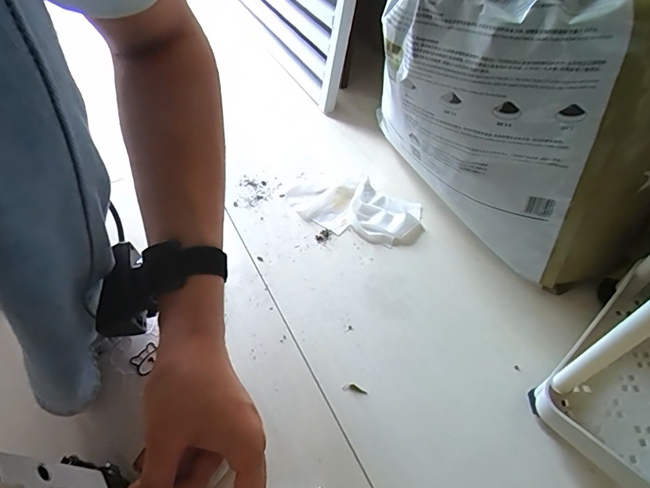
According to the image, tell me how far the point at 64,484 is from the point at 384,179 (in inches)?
18.69

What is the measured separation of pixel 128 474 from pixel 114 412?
0.055 m

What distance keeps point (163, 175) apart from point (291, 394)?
24.7 cm

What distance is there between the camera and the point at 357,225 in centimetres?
53.5

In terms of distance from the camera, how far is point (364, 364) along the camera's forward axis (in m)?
0.430

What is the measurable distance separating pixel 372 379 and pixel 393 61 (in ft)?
1.073

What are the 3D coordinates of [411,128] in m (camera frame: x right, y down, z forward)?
(0.098, -0.130, 0.458)

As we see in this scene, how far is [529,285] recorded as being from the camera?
471 mm

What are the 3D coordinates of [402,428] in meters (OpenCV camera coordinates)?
(0.074, 0.178, 0.392)

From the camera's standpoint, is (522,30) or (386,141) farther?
(386,141)

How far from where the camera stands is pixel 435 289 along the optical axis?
0.479m

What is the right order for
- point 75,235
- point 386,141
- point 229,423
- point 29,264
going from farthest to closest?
point 386,141 → point 229,423 → point 75,235 → point 29,264

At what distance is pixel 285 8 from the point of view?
698mm

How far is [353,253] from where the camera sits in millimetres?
518

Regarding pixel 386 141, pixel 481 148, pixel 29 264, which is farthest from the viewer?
pixel 386 141

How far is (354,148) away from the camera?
62.5cm

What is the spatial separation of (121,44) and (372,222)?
1.109ft

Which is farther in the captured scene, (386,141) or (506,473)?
(386,141)

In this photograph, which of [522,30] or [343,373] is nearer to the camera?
[522,30]

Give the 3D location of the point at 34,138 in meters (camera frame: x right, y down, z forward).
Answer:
(-0.118, -0.043, 0.166)

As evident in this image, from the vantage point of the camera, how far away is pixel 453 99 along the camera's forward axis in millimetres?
383

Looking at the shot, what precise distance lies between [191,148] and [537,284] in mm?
397

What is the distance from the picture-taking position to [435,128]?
424 mm
